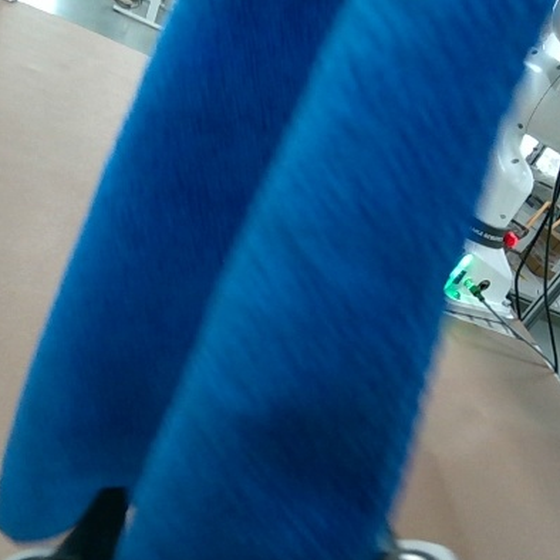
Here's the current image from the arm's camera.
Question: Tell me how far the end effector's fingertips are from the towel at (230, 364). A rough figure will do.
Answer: Roughly 0.09 m.

